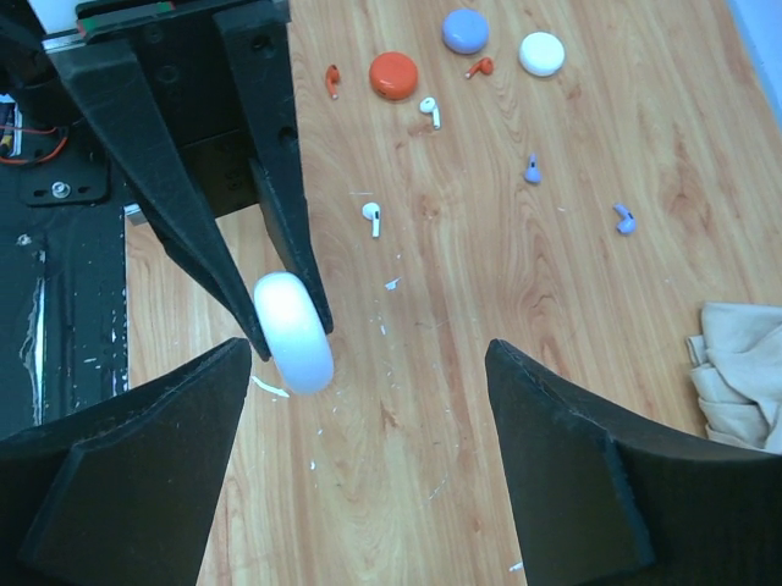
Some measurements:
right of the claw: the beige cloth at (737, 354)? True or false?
true
